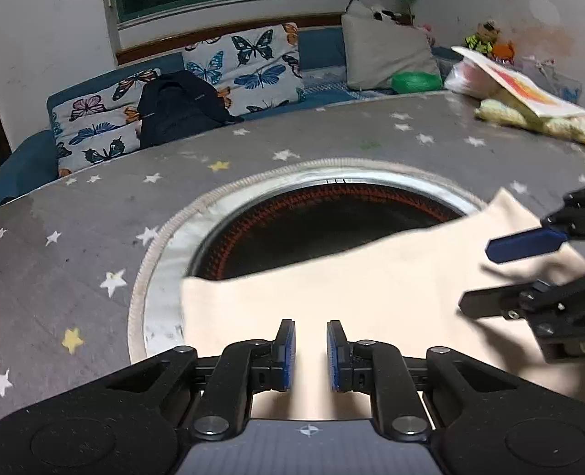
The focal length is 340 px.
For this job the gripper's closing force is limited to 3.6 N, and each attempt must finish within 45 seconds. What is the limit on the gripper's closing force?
3.6 N
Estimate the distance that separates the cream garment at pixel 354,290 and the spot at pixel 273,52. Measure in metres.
1.677 m.
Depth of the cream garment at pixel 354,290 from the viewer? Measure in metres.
0.211 m.
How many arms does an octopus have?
An octopus has eight arms.
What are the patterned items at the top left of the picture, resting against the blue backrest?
Cushions with a butterfly pattern
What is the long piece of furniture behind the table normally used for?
It is normally used for sitting or lounging on.
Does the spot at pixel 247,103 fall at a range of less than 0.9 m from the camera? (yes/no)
No.
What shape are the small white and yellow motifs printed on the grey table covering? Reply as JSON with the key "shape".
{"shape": "star"}
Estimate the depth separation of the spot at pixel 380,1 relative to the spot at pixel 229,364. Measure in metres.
2.214 m.
